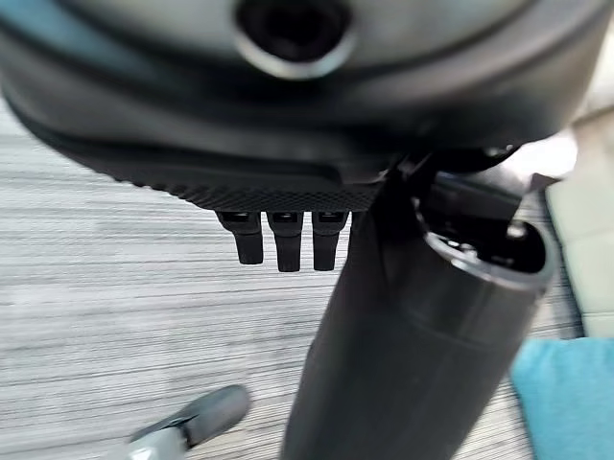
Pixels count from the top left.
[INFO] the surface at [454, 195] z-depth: 7 cm
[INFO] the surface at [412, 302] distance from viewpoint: 7 cm
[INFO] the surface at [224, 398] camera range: 48 cm
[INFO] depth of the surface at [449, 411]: 8 cm
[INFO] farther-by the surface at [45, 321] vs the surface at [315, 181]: 44 cm
